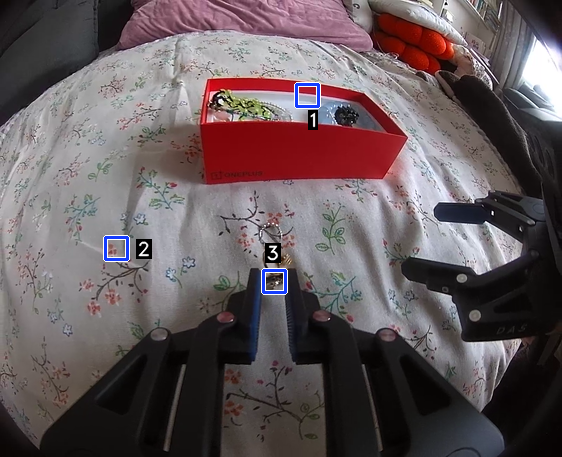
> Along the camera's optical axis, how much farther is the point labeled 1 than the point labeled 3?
66 mm
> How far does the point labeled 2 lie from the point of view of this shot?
122 mm
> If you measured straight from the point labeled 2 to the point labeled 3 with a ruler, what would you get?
113 mm
